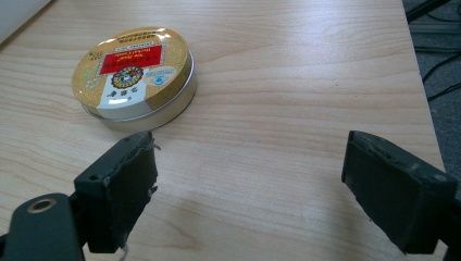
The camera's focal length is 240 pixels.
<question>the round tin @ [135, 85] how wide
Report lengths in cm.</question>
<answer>About 6.3 cm.</answer>
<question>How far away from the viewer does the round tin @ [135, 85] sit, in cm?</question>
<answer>About 12.6 cm.</answer>
